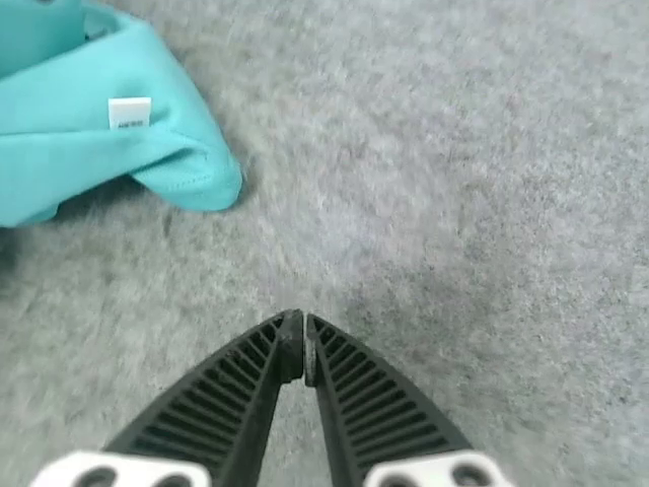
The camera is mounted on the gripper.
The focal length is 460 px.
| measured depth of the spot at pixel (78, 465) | 7.0 centimeters |
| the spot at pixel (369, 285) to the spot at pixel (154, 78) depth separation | 4.4 centimeters |
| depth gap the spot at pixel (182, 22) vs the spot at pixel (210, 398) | 14.2 centimeters |
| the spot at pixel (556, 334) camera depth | 22.9 centimeters |
